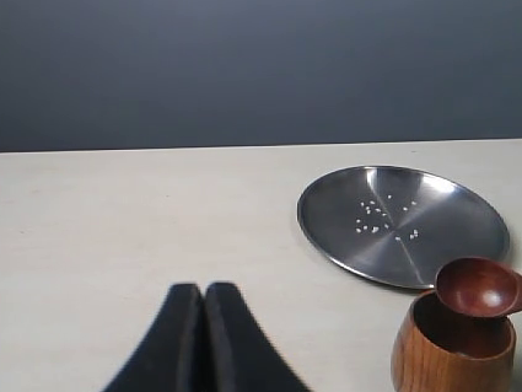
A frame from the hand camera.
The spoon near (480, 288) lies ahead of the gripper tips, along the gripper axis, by 27 centimeters.
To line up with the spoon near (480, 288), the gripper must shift right.
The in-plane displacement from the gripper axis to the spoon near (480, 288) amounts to 20 centimeters right and 15 centimeters down.
